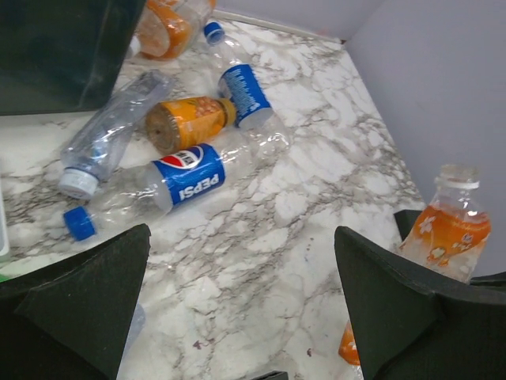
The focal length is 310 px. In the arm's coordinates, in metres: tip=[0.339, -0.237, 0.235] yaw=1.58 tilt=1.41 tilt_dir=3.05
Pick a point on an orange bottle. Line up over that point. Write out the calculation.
Orange bottle: at (171, 24)
Going straight down, the gripper lands at: (137, 301)
Offset right in the picture ≈ -0.033 m (measured parallel to the ground, though from here the point appears right of the landing spot)
Offset up in the picture ≈ 0.329 m
Picture right, in the arm's axes = (cos(yaw), sin(yaw)) = (cos(1.58), sin(1.58)) = (-0.009, 1.000)
Picture up, in the arm's axes = (-sin(yaw), cos(yaw)) = (-1.000, -0.009)
Move = offset right · picture right + offset up · picture up = -0.033 · (-0.009, 1.000) + 0.329 · (-1.000, -0.009) = (-0.329, -0.036) m
Goal = tip + move = (0.339, -0.237) + (-0.329, -0.036) = (0.010, -0.273) m
Length of the move = √((-0.329)² + (-0.036)²) = 0.331 m
Lined up already (within 0.02 m)? 0.331 ≥ 0.02, so no
